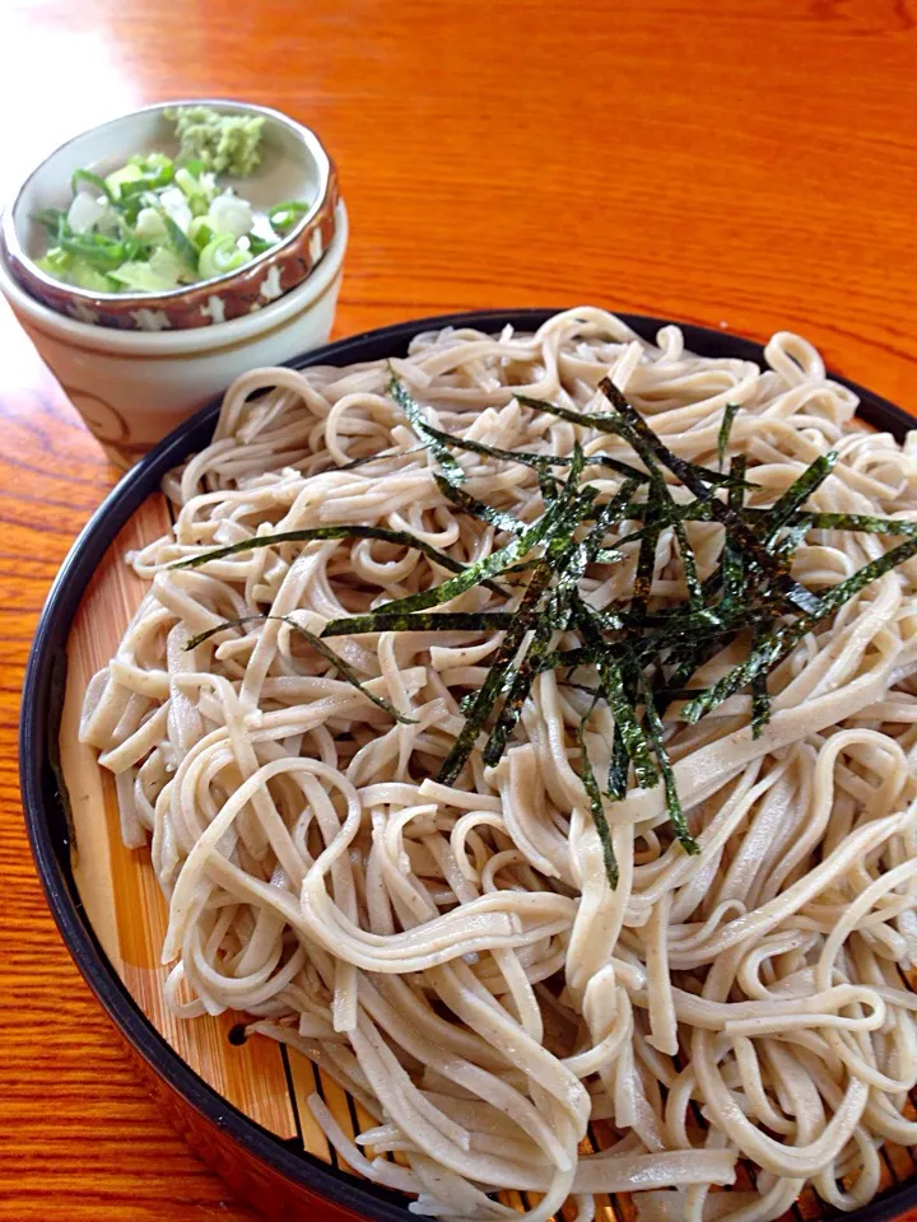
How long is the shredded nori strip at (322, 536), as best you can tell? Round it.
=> 6 cm.
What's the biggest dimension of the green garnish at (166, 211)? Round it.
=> 6 cm.
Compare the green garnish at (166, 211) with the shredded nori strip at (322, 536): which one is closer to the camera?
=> The shredded nori strip.
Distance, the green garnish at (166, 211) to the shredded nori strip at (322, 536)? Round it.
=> 11 cm.
